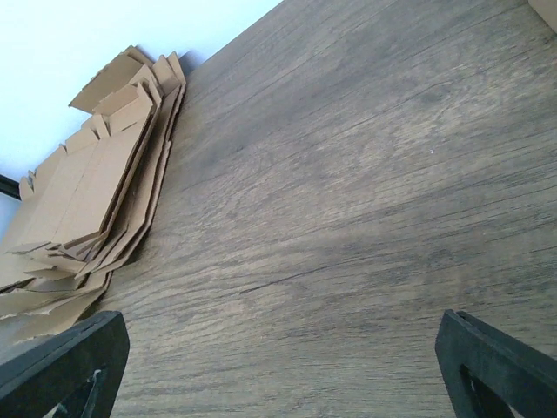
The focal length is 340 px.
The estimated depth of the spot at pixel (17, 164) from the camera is 78.4 centimeters.
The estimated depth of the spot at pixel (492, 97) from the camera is 20.6 centimeters.
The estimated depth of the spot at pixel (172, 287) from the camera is 31.5 centimeters.
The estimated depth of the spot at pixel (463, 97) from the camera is 21.8 centimeters.
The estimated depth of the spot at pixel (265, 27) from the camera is 45.5 centimeters.
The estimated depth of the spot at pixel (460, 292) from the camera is 16.8 centimeters.
